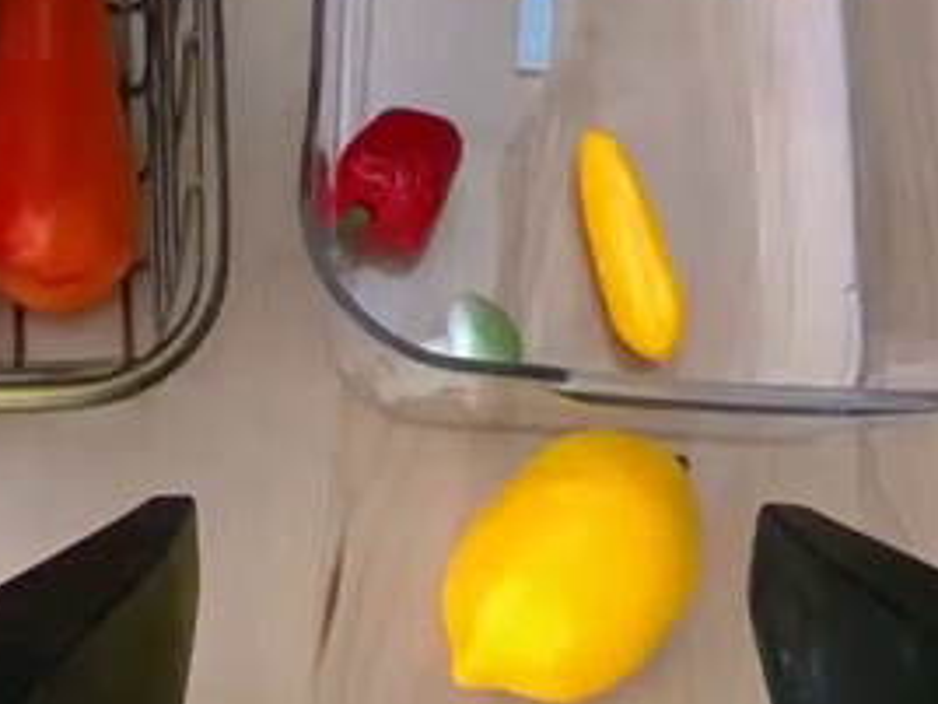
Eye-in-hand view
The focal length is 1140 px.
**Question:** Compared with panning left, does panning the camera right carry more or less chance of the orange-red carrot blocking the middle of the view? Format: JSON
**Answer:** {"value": "less"}

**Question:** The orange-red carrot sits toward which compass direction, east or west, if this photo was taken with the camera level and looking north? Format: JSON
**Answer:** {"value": "west"}

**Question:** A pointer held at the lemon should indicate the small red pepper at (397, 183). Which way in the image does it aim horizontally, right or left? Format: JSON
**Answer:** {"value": "left"}

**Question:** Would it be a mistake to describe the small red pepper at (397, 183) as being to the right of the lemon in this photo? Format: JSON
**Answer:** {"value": "yes"}

